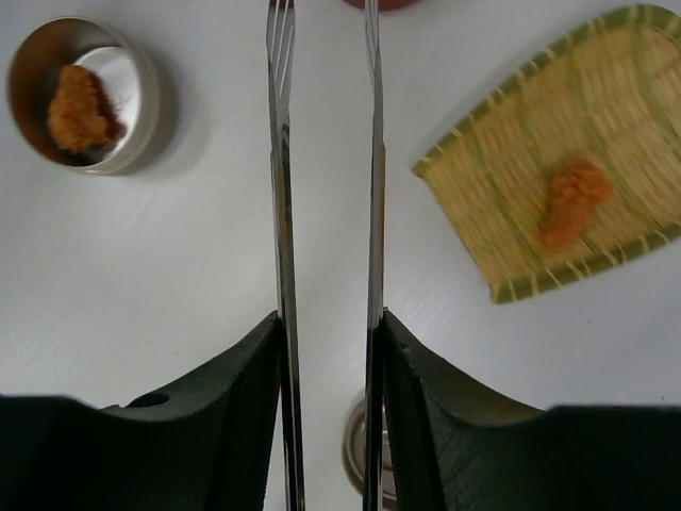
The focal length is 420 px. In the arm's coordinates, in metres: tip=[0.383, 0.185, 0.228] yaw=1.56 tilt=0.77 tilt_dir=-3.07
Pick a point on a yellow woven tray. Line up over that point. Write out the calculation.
Yellow woven tray: at (597, 98)
Spot straight below the gripper: (351, 256)
Error right in the picture ≈ 0.187 m
Error up in the picture ≈ 0.126 m
Picture right, in the arm's axes = (cos(yaw), sin(yaw)) = (cos(1.56), sin(1.56)) = (0.011, 1.000)
Picture up, in the arm's axes = (-sin(yaw), cos(yaw)) = (-1.000, 0.011)
Move = error right × picture right + error up × picture up = 0.187 × (0.011, 1.000) + 0.126 × (-1.000, 0.011) = (-0.124, 0.188) m
New position = tip + move = (0.383, 0.185) + (-0.124, 0.188) = (0.259, 0.373) m
Distance to move = √((-0.124)² + 0.188²) = 0.225 m
Lined up before the move (within 0.02 m)? 0.225 ≥ 0.02, so no
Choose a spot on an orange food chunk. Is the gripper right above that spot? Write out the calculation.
Orange food chunk: at (582, 186)
Spot straight below the gripper: (351, 256)
Error right in the picture ≈ 0.164 m
Error up in the picture ≈ 0.058 m
Picture right, in the arm's axes = (cos(yaw), sin(yaw)) = (cos(1.56), sin(1.56)) = (0.011, 1.000)
Picture up, in the arm's axes = (-sin(yaw), cos(yaw)) = (-1.000, 0.011)
Move = error right × picture right + error up × picture up = 0.164 × (0.011, 1.000) + 0.058 × (-1.000, 0.011) = (-0.056, 0.165) m
New position = tip + move = (0.383, 0.185) + (-0.056, 0.165) = (0.327, 0.350) m
Distance to move = √((-0.056)² + 0.165²) = 0.174 m
Lined up (within 0.02 m)? 0.174 ≥ 0.02, so no
